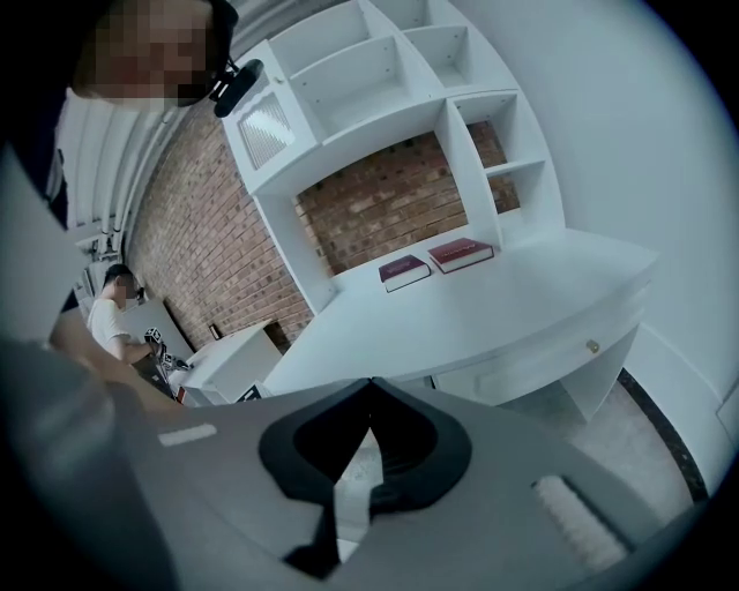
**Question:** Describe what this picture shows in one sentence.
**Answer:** A fisheye view past a gripper shows a white desk with shelves and two dark red books, a brick-patterned wall behind, and people with blurred faces on the left.

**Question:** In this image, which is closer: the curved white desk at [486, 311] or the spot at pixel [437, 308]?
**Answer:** the curved white desk at [486, 311]

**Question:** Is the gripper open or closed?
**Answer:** Partly open

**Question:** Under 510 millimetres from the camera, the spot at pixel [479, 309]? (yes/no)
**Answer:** yes

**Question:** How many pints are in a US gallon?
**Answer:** There are 8 pints in a US gallon.

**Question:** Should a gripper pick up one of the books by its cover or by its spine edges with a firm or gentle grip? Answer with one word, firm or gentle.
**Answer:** Gentle

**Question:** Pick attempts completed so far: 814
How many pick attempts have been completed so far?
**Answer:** 814 pick attempts

